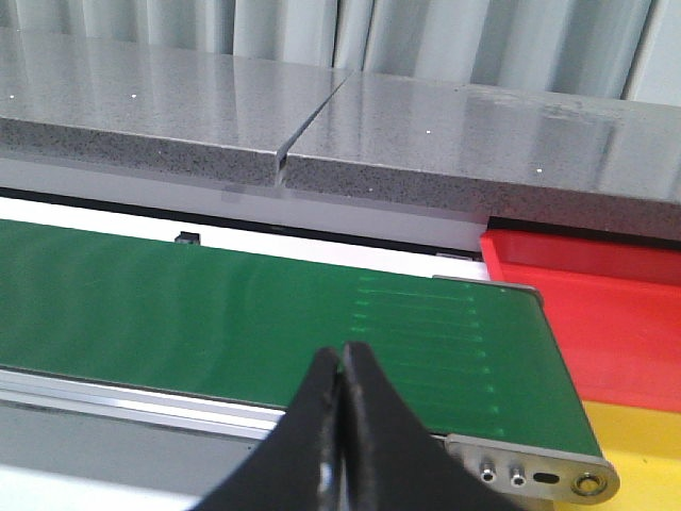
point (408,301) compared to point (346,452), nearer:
point (346,452)
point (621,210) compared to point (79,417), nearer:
point (79,417)
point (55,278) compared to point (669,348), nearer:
point (55,278)
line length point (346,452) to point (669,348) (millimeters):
453
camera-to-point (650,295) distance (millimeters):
526
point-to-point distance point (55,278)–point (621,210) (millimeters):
485
